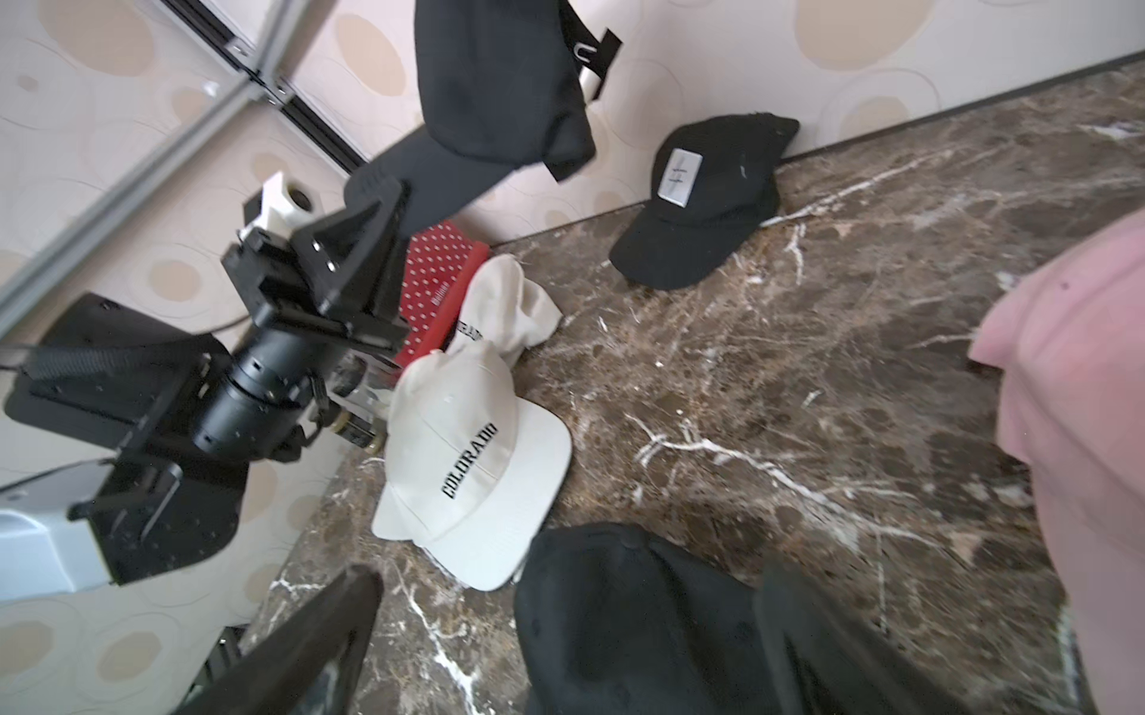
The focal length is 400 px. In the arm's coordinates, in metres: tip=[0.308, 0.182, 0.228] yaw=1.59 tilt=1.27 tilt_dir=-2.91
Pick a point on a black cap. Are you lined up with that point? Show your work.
Black cap: pixel (713, 170)
Spot straight below the gripper: (752, 666)
Offset right in the picture ≈ 0.073 m (measured in the arm's xy plane; from this camera angle, the point appears left of the landing spot)
Offset up in the picture ≈ 0.377 m
Picture right, in the arm's axes = (cos(yaw), sin(yaw)) = (cos(1.59), sin(1.59)) = (-0.019, 1.000)
Picture up, in the arm's axes = (-sin(yaw), cos(yaw)) = (-1.000, -0.019)
Move = offset right × picture right + offset up × picture up = 0.073 × (-0.019, 1.000) + 0.377 × (-1.000, -0.019) = (-0.378, 0.066) m
Goal = tip + move = (0.308, 0.182) + (-0.378, 0.066) = (-0.070, 0.248) m
Distance to move = √((-0.378)² + 0.066²) = 0.384 m
Lined up (within 0.02 m)? 0.384 ≥ 0.02, so no
